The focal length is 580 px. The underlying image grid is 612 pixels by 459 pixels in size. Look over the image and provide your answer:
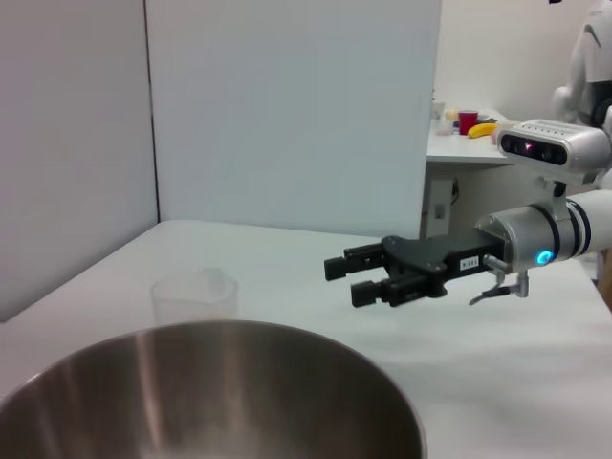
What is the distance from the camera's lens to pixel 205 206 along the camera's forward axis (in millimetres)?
886

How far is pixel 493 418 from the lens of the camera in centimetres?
44.7

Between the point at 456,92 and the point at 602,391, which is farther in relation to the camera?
the point at 456,92

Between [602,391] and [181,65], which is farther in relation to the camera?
[181,65]

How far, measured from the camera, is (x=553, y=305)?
63.8 centimetres

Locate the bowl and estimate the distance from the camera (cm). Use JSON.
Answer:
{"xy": [211, 392], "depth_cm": 39.0}

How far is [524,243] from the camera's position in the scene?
17.42 inches

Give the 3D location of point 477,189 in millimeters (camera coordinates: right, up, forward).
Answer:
(557, 131, 1829)

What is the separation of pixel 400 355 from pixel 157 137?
20.19 inches

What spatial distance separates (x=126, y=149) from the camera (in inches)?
30.98

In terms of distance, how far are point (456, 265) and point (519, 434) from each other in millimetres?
131

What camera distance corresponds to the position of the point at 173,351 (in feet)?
1.27

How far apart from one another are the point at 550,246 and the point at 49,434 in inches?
14.39

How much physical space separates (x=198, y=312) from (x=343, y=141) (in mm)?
427

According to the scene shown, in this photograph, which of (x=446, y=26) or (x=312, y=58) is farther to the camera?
(x=446, y=26)

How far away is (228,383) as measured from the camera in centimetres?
39.2

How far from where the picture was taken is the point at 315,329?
57.7 centimetres

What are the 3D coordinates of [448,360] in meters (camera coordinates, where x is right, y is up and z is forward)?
(0.133, -0.116, 0.526)

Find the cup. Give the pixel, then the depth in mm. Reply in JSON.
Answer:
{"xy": [196, 295], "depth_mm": 496}
